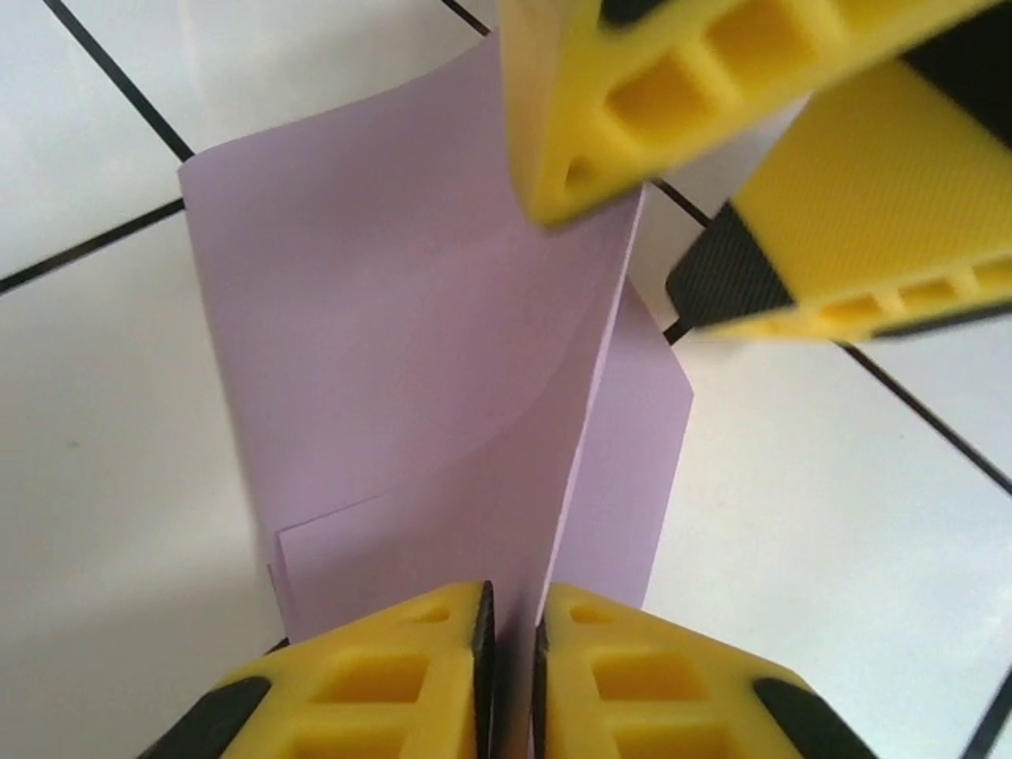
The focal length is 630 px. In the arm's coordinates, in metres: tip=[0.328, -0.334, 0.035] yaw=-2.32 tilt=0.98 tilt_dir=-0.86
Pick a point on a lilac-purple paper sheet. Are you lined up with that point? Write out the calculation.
Lilac-purple paper sheet: at (459, 402)
Where the gripper would land if lowered straight down: (512, 611)
Offset right in the image ~ -0.007 m
Offset up in the image ~ 0.047 m
Image right, in the arm's axes = (cos(yaw), sin(yaw)) = (cos(-2.32), sin(-2.32)) = (-0.681, -0.732)
Image up, in the arm's axes = (-sin(yaw), cos(yaw)) = (0.732, -0.681)
Move = offset right * image right + offset up * image up = -0.007 * (-0.681, -0.732) + 0.047 * (0.732, -0.681) = (0.039, -0.027) m
Target = tip + move = (0.328, -0.334) + (0.039, -0.027) = (0.367, -0.361) m
Length of the move = sqrt(0.039**2 + (-0.027)**2) = 0.047 m
Lined up (within 0.02 m)? 0.047 >= 0.02, so no
